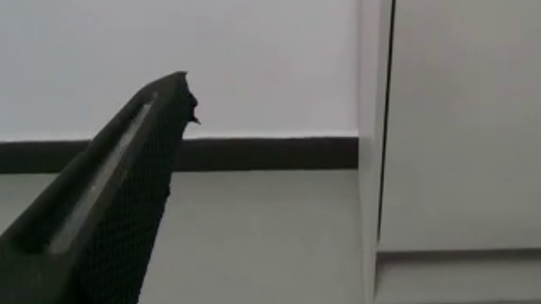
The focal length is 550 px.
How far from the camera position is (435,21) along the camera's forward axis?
394 mm

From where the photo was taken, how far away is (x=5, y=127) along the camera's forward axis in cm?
84.0

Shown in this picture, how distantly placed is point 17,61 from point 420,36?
1.849ft

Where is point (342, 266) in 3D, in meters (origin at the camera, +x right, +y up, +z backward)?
(0.097, -0.153, -0.749)

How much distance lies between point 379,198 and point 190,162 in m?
0.385

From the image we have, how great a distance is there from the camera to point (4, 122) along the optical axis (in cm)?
83.3

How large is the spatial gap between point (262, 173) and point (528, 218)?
0.409 metres

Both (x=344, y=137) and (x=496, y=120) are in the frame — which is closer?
(x=496, y=120)

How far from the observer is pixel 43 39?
731 millimetres

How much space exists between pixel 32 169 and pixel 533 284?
73.1cm

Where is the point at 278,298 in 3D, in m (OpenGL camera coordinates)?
(0.011, -0.187, -0.731)

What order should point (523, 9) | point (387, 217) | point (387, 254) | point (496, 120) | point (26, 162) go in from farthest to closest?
point (26, 162)
point (387, 254)
point (387, 217)
point (496, 120)
point (523, 9)

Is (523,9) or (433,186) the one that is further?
(433,186)

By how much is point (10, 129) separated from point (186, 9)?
0.335m

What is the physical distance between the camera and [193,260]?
0.776 m

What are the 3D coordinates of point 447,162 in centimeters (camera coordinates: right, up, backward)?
(16.6, -1.0, -50.3)

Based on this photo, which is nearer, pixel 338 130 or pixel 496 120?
pixel 496 120

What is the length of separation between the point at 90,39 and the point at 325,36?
0.296m

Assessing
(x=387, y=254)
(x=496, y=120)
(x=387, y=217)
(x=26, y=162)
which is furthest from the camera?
(x=26, y=162)

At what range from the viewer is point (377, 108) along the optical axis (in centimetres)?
45.7

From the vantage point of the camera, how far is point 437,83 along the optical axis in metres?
0.436

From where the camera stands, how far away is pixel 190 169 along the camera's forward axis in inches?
33.86

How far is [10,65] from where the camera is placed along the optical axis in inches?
29.99
